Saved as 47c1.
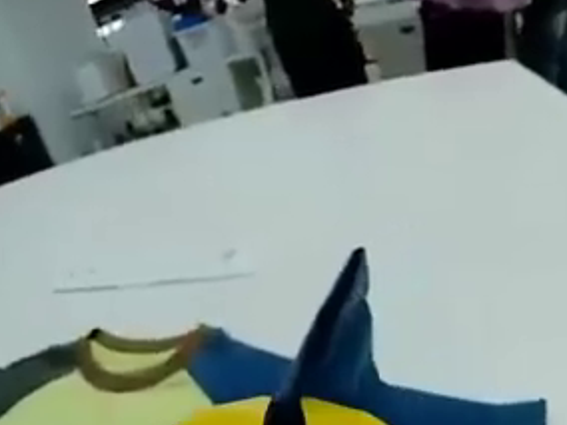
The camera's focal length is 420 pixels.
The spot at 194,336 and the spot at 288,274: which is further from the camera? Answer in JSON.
{"value": "spot at 288,274"}

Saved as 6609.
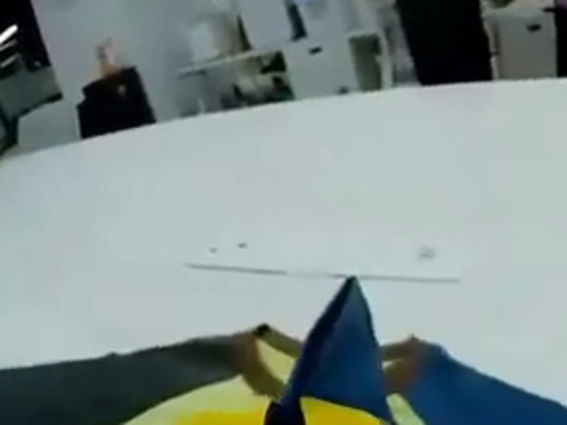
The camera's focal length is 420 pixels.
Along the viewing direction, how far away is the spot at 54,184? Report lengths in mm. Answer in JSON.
{"value_mm": 946}

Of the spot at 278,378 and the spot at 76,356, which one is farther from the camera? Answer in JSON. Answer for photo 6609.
{"value": "spot at 76,356"}

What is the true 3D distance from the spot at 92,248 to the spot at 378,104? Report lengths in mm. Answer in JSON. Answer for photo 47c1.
{"value_mm": 549}

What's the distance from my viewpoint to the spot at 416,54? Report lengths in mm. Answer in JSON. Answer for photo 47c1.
{"value_mm": 2000}

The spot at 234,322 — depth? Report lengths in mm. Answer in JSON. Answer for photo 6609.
{"value_mm": 362}

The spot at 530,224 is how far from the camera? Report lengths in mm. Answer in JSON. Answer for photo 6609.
{"value_mm": 362}

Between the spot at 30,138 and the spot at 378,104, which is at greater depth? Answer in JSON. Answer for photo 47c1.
{"value": "spot at 30,138"}

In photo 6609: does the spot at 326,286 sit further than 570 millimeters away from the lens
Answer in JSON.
{"value": false}

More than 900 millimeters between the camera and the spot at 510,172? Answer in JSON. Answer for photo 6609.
{"value": false}

